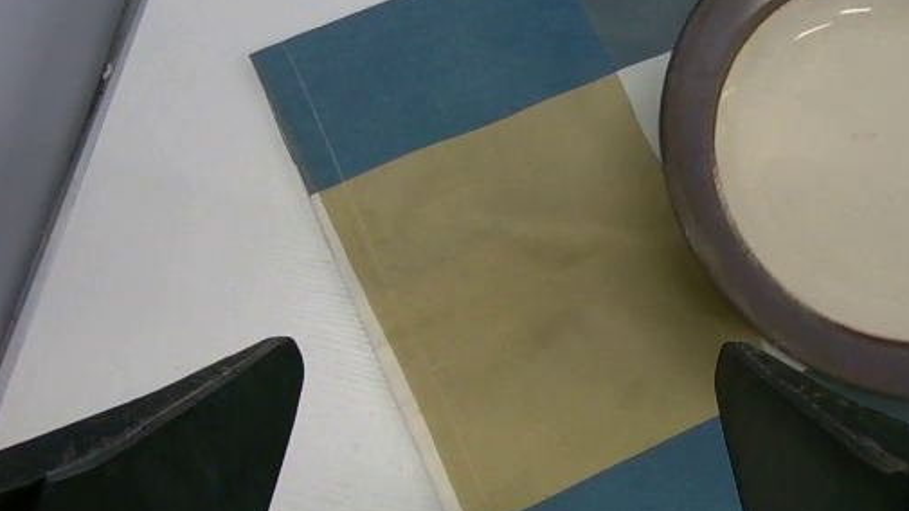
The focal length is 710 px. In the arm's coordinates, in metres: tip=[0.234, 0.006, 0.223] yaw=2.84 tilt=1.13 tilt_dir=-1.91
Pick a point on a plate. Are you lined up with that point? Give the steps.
Plate: at (902, 146)
Spot straight below the gripper: (492, 408)
Gap right in the picture ~ 0.187 m
Gap up in the picture ~ 0.117 m
Picture right, in the arm's axes = (cos(yaw), sin(yaw)) = (cos(2.84), sin(2.84)) = (-0.955, 0.297)
Picture up, in the arm's axes = (-sin(yaw), cos(yaw)) = (-0.297, -0.955)
Move = gap right * picture right + gap up * picture up = 0.187 * (-0.955, 0.297) + 0.117 * (-0.297, -0.955) = (-0.213, -0.056) m
Target = tip + move = (0.234, 0.006) + (-0.213, -0.056) = (0.021, -0.050) m
Length of the move = sqrt((-0.213)**2 + (-0.056)**2) = 0.220 m
Lined up (within 0.02 m)? 0.220 >= 0.02, so no
